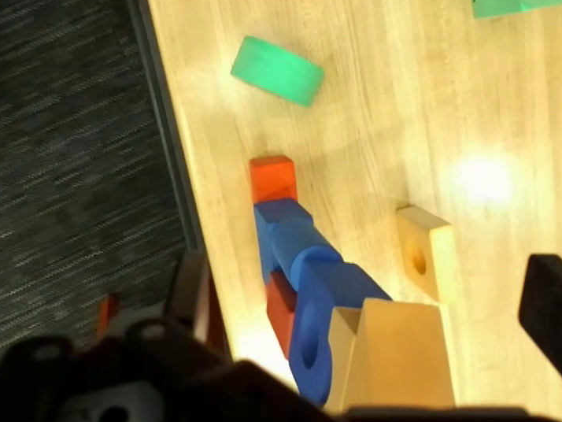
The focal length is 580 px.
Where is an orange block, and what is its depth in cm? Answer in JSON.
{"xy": [272, 168], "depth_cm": 51.6}
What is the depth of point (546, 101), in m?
0.593
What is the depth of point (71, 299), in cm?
152.3
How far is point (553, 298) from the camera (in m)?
0.143
